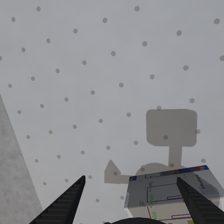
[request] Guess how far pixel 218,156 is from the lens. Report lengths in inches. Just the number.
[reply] 8.4
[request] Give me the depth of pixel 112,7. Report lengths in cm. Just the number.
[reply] 20.9
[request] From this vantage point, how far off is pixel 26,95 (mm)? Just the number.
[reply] 264
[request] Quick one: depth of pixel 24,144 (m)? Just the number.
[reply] 0.284
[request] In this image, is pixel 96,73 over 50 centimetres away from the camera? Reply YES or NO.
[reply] NO
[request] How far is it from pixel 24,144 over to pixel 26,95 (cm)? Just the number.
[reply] 8.9
